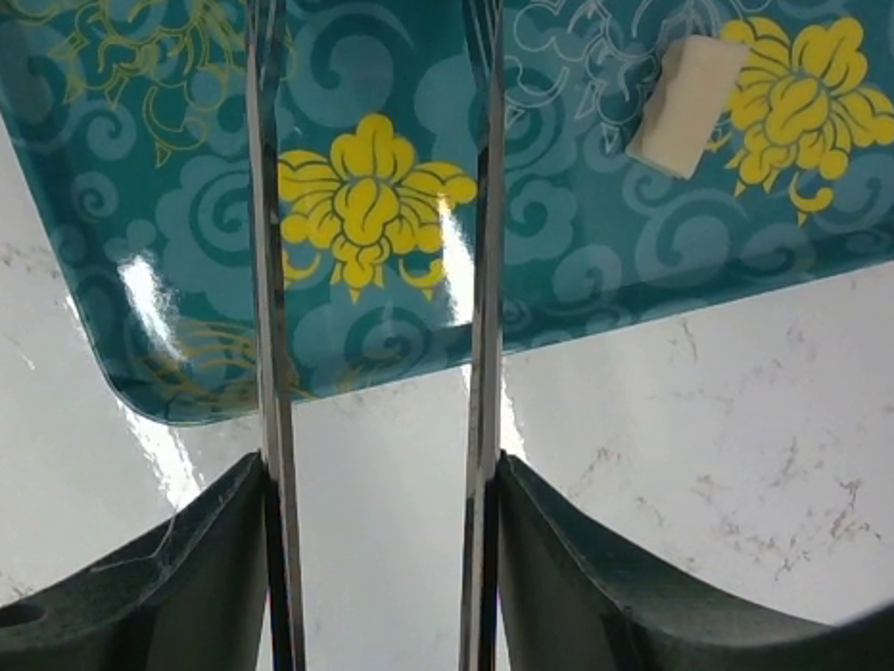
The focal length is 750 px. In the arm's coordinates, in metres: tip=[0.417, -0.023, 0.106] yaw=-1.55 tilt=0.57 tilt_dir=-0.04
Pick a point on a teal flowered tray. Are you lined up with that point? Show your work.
Teal flowered tray: pixel (106, 10)
Where the gripper would land: (370, 355)
Offset right in the picture ≈ -0.070 m
Offset up in the picture ≈ 0.098 m
Picture right, in the arm's axes = (cos(yaw), sin(yaw)) = (cos(-1.55), sin(-1.55)) = (0.021, -1.000)
Picture up, in the arm's axes = (-sin(yaw), cos(yaw)) = (1.000, 0.021)
Move = offset right × picture right + offset up × picture up = -0.070 × (0.021, -1.000) + 0.098 × (1.000, 0.021) = (0.097, 0.072) m
New position = tip + move = (0.417, -0.023) + (0.097, 0.072) = (0.514, 0.049) m
Length of the move = √(0.097² + 0.072²) = 0.121 m
Lined up (within 0.02 m)? 0.121 ≥ 0.02, so no
